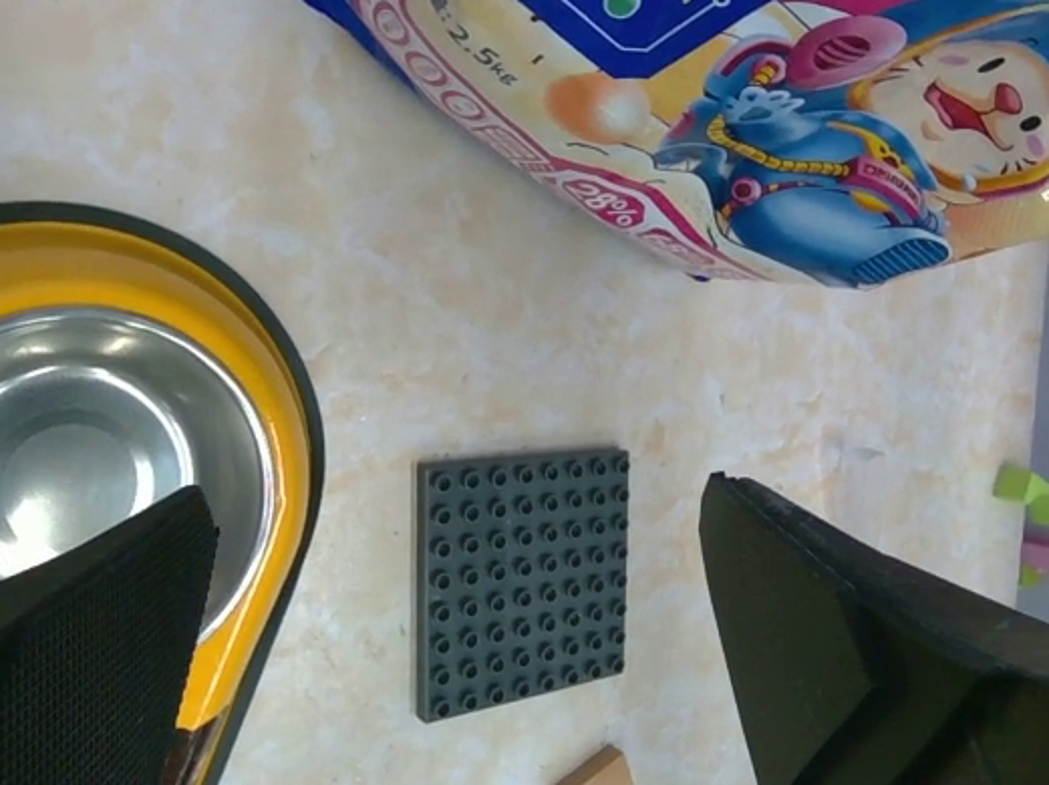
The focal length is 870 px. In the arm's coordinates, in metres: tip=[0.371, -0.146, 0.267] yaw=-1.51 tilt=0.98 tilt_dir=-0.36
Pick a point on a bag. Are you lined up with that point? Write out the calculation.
Bag: at (846, 93)
Spot straight below the gripper: (162, 428)
Gap right in the image ≈ 0.183 m
Gap up in the image ≈ 0.116 m
Image right, in the arm's axes = (cos(yaw), sin(yaw)) = (cos(-1.51), sin(-1.51)) = (0.061, -0.998)
Image up, in the arm's axes = (-sin(yaw), cos(yaw)) = (0.998, 0.061)
Move = gap right × image right + gap up × image up = 0.183 × (0.061, -0.998) + 0.116 × (0.998, 0.061) = (0.127, -0.176) m
Target = tip + move = (0.371, -0.146) + (0.127, -0.176) = (0.498, -0.322) m
Length of the move = √(0.127² + (-0.176)²) = 0.217 m
Lined up (within 0.02 m)? 0.217 ≥ 0.02, so no
